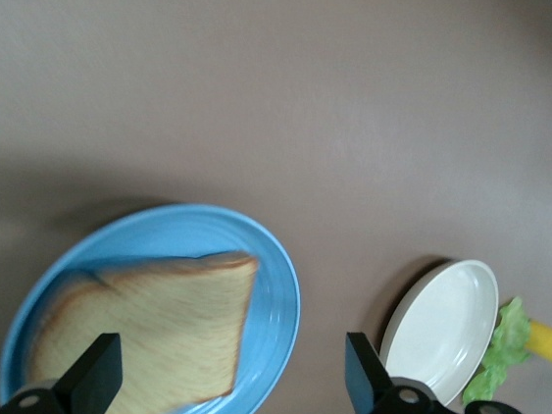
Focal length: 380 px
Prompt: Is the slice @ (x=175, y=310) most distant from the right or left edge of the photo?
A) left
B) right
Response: B

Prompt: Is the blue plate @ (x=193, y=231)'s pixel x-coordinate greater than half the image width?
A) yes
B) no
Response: B

